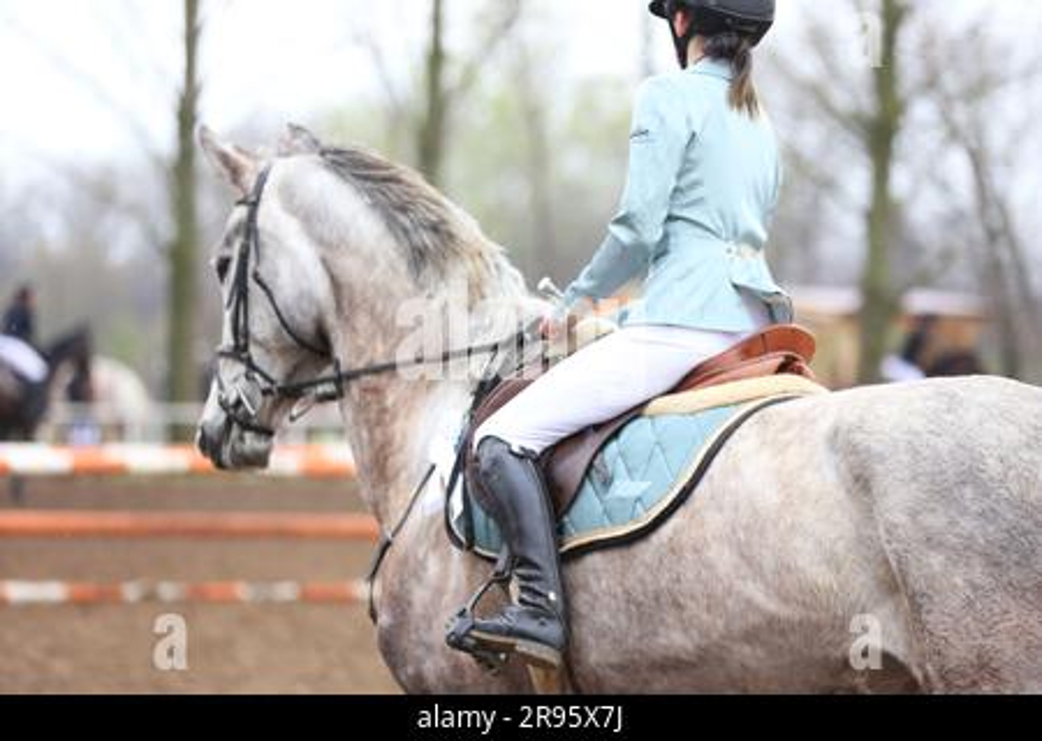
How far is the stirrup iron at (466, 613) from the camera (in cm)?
493.8
